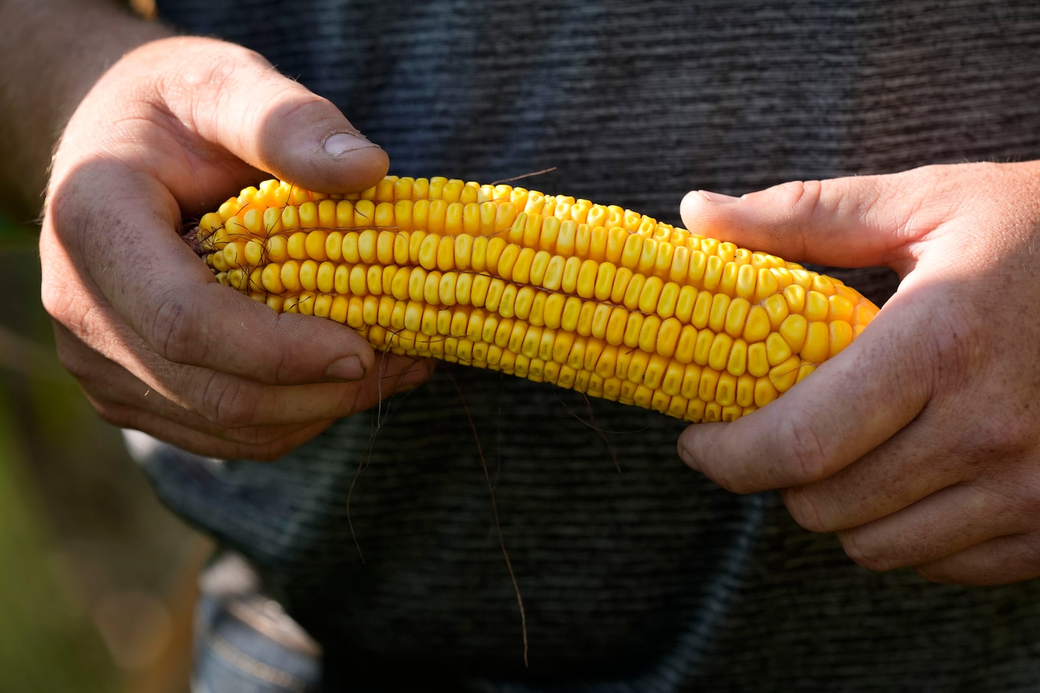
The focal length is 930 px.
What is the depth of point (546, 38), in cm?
29.8
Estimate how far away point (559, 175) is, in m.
0.302
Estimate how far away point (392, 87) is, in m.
0.309
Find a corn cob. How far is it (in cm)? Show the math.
Location: (538, 290)
Edges: (200, 228), (850, 342)
Apparent size = sqrt((850 - 200)**2 + (342 - 228)**2) = 660 px
Physical size ~ 17.5 cm
Depth = focal length * physical size / apparent size = 930 * 17.5 / 660 = 24.7 cm
